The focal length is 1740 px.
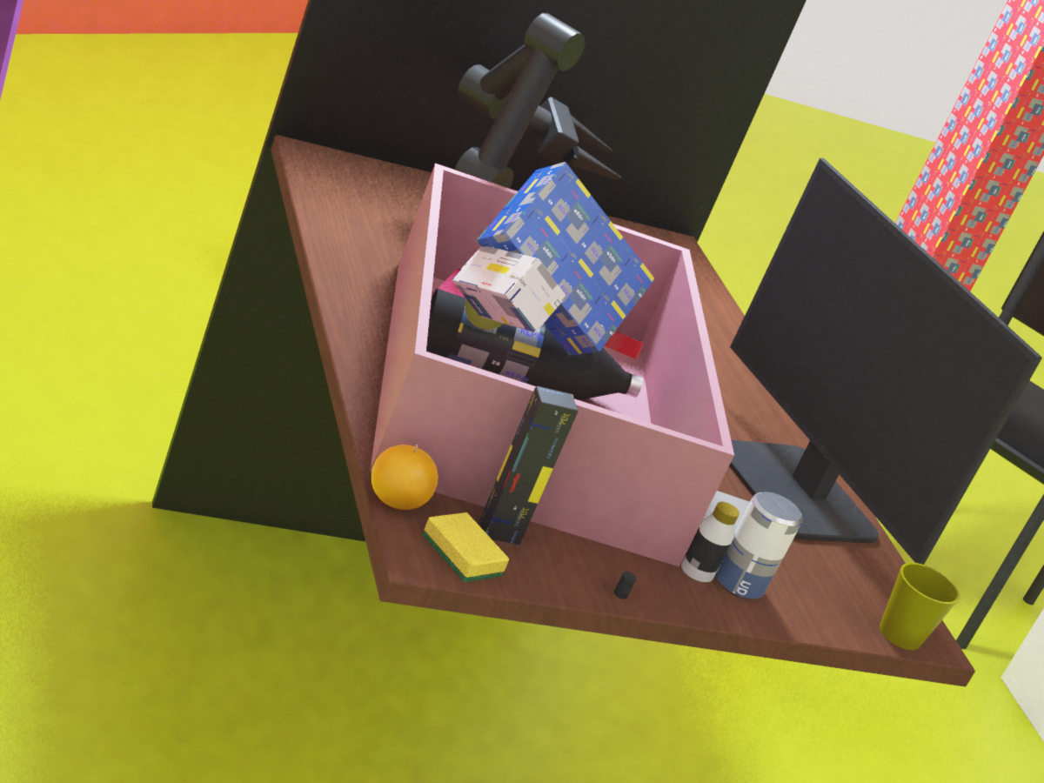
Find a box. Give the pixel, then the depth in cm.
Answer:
[509, 288], 215.2 cm

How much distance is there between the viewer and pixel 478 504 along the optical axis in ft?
6.89

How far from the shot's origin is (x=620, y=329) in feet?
8.68

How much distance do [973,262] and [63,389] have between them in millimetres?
1824

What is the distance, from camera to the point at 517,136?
2.56m

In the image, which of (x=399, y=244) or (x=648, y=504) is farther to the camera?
(x=399, y=244)

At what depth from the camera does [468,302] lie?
7.549 feet

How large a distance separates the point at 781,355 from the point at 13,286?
1.91 metres

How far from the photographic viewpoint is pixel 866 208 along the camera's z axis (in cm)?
234.4

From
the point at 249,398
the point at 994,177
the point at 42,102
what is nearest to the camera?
the point at 249,398

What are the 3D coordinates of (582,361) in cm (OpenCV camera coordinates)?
(8.2, -4.1, 236.7)

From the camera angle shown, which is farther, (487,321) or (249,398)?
(249,398)

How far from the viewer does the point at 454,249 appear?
2.58 m

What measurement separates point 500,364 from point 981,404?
0.64m

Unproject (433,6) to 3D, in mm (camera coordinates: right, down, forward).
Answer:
(-142, -620, 2804)

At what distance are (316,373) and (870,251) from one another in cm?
116.7

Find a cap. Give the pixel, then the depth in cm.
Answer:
(625, 585), 202.9 cm

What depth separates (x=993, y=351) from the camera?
211.9 cm

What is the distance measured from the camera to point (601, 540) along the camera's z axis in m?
2.13
